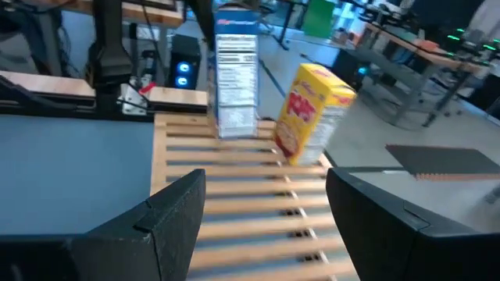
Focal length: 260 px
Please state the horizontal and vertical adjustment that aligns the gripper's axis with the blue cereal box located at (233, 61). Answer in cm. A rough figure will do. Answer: 3 to the left, 4 up
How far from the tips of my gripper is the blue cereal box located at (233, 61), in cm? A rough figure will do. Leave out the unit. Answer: 18
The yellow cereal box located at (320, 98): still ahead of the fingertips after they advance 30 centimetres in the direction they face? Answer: No
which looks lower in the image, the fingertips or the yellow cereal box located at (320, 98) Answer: The fingertips
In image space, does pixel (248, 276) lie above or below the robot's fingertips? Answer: Below
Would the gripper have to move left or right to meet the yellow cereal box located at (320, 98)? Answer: right
